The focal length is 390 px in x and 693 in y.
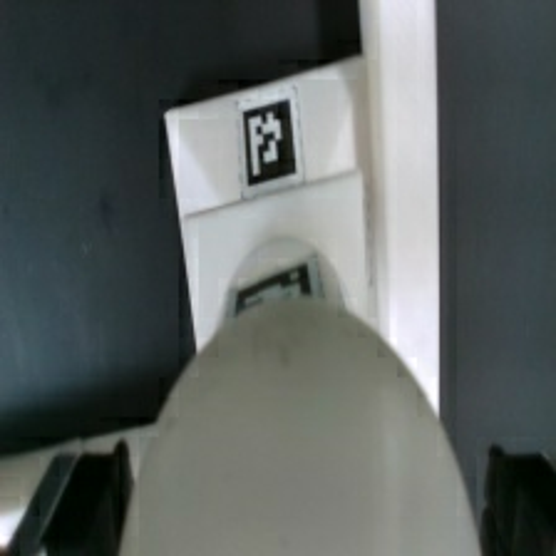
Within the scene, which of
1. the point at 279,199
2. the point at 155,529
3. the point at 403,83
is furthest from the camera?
the point at 403,83

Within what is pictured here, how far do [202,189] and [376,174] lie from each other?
73 mm

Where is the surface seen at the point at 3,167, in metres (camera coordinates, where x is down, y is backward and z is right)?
(-0.027, -0.178, -0.126)

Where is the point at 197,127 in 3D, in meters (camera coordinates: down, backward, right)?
(-0.035, -0.167, -0.036)

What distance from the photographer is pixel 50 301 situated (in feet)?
0.624

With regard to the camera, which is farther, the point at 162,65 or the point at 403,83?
the point at 162,65

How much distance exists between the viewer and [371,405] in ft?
0.203

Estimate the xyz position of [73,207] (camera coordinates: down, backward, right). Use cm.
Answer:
(-1.7, -18.2, -9.7)

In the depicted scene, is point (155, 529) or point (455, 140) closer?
point (155, 529)

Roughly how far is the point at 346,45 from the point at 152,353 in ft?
0.407

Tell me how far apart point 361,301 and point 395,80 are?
53 mm

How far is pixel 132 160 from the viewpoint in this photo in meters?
0.180

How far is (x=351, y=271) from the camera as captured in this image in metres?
0.125

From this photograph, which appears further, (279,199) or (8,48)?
(8,48)

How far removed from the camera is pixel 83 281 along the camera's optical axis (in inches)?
7.43

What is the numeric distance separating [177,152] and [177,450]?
0.120 metres

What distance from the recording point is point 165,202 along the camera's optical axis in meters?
0.183

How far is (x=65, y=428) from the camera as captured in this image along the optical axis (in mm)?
202

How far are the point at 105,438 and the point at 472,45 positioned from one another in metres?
0.206

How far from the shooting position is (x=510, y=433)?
0.210 metres

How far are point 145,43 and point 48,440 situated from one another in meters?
0.125

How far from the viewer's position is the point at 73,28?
169 millimetres

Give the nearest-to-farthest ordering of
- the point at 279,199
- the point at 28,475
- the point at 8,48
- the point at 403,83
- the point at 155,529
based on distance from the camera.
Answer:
the point at 155,529
the point at 279,199
the point at 403,83
the point at 8,48
the point at 28,475
